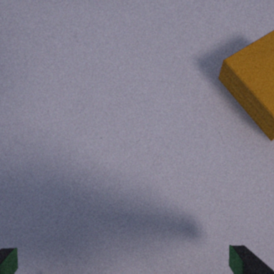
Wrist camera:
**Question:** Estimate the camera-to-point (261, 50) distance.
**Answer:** Looks like 6.5 inches.

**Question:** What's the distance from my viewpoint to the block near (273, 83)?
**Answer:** Maybe 6.2 inches.

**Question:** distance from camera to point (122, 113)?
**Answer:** The depth is 7.2 inches.

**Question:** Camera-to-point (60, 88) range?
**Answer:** Roughly 7.5 inches from the viewpoint.

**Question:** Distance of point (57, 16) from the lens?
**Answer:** It's about 8.3 inches away.

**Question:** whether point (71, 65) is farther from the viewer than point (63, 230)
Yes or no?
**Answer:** Yes

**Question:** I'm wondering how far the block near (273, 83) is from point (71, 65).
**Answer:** Roughly 4.6 inches in a straight line.

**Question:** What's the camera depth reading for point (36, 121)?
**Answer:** It's roughly 7.3 inches from the lens.

